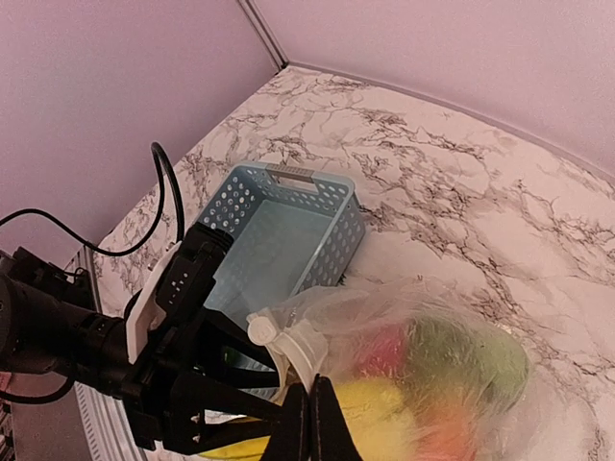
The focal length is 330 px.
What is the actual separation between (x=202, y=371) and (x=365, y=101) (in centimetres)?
52.3

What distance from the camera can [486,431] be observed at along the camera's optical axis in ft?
0.717

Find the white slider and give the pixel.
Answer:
[288,338]

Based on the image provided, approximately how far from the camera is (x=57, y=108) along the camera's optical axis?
1.881 ft

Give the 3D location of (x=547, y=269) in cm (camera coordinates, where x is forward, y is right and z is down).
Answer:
(28.8, 26.9, 4.5)

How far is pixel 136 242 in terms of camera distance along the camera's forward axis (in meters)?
0.654

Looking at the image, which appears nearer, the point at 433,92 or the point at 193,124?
the point at 433,92

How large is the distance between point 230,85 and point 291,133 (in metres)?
0.339

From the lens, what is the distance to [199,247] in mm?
167

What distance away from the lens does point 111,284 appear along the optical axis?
618mm

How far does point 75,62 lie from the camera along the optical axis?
552 millimetres

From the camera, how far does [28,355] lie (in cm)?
13.2

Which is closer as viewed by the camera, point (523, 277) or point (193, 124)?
point (523, 277)

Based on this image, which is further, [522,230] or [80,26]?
[80,26]

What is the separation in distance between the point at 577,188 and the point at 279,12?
0.702 meters

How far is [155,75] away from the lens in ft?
2.252

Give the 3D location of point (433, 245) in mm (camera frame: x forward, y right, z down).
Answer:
(369, 159, 21)

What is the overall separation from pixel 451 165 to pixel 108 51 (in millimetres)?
732
